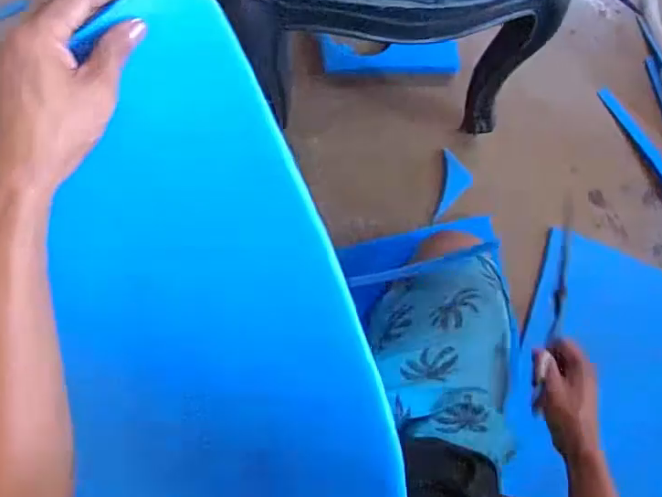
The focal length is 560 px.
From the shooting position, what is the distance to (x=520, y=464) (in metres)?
0.769

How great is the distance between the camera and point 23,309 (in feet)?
0.918

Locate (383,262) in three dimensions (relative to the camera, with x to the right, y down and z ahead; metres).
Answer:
(0.075, 0.020, 0.808)

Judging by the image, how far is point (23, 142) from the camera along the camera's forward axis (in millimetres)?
257

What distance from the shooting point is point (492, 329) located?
2.058ft

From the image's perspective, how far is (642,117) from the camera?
3.139 ft

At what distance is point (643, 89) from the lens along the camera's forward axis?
972mm

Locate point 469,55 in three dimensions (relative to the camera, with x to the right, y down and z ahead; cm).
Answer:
(24.5, -31.9, 89.8)

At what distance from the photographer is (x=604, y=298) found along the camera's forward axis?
819mm

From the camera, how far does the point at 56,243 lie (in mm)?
414

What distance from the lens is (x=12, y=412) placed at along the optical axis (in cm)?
27.5

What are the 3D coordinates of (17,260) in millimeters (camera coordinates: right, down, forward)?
(-168, 9, 271)
